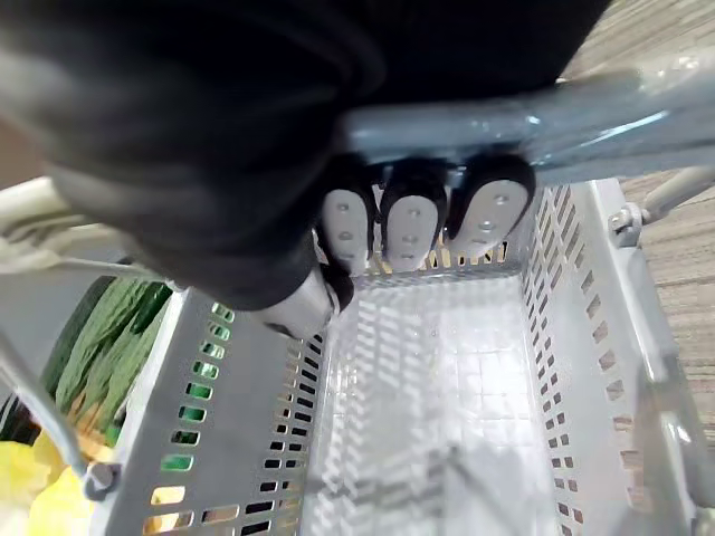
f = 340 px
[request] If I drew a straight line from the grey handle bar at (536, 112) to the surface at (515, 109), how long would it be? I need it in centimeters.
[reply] Roughly 0.4 centimeters
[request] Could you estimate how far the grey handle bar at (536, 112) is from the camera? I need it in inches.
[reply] Roughly 2.6 inches
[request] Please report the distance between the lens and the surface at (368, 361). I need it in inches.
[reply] Roughly 14.6 inches
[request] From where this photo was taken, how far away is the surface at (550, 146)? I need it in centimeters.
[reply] Roughly 7.2 centimeters
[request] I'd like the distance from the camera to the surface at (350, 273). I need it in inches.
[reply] Roughly 4.2 inches
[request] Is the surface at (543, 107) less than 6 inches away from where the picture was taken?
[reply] Yes
